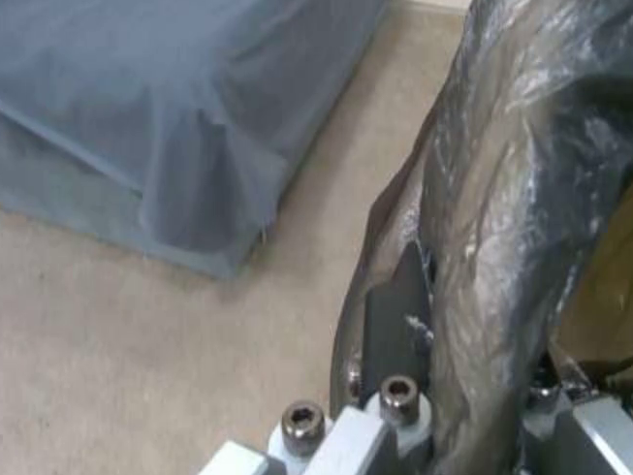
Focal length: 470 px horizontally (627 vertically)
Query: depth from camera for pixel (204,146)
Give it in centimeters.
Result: 55.3 centimeters
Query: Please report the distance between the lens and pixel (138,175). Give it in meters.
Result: 0.586 meters
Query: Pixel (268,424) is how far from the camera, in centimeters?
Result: 59.7 centimeters
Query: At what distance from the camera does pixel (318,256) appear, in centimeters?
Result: 75.4 centimeters
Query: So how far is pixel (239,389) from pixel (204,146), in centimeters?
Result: 23.9 centimeters
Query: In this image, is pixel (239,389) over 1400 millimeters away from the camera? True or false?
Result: False
